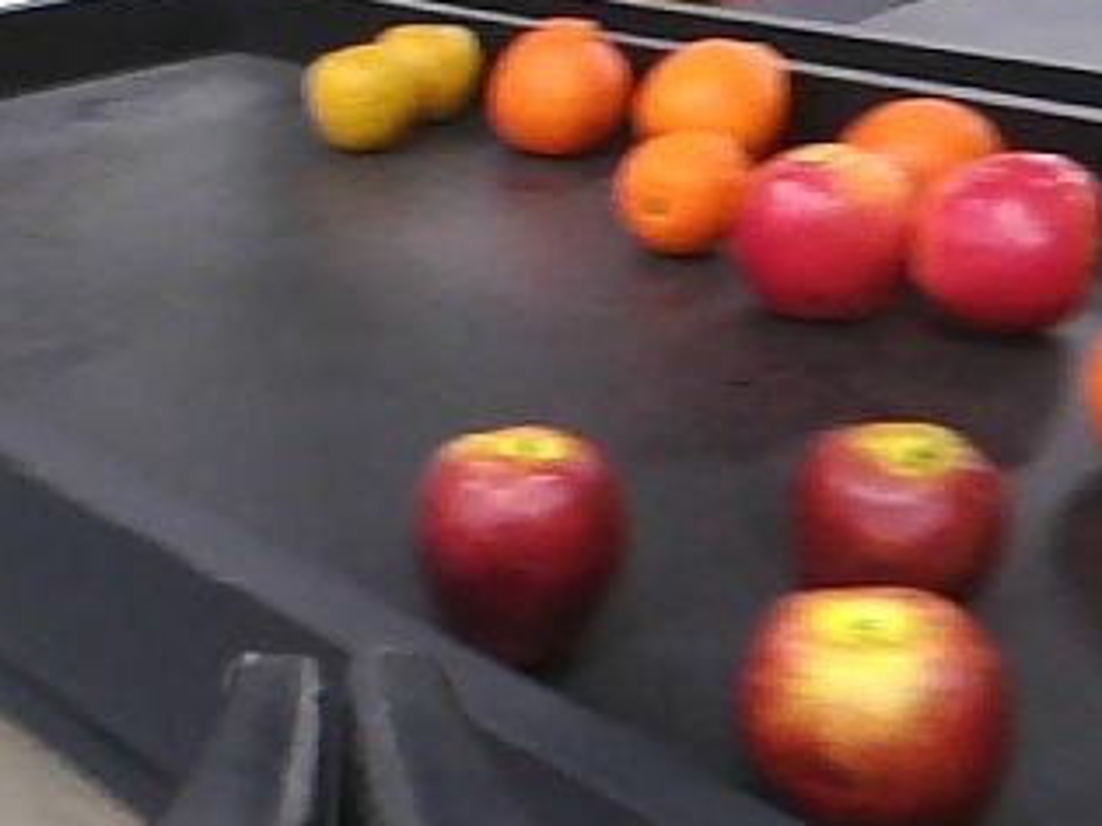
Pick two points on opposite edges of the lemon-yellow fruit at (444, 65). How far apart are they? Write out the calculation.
Physical size: about 7.2 cm
Edge pixels: (418, 25), (470, 103)
Apparent size = sqrt((470 - 418)^2 + (103 - 25)^2) = 94 px
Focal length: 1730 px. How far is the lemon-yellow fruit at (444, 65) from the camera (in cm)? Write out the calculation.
Distance from the camera = focal length * physical size / apparent size = 1730 * 7.2 / 94 = 132.5 cm
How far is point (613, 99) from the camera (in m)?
1.220
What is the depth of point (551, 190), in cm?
116.0
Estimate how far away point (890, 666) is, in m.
0.483
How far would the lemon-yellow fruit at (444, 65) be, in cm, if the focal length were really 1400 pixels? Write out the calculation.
Distance from the camera = focal length * physical size / apparent size = 1400 * 7.2 / 94 = 107.2 cm
